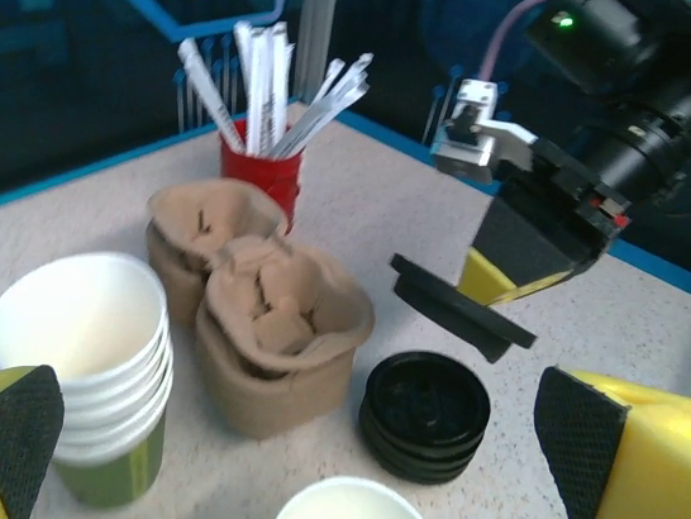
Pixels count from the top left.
### the cup located at [337, 496] less than 400 millimetres from the end effector fingertips
yep

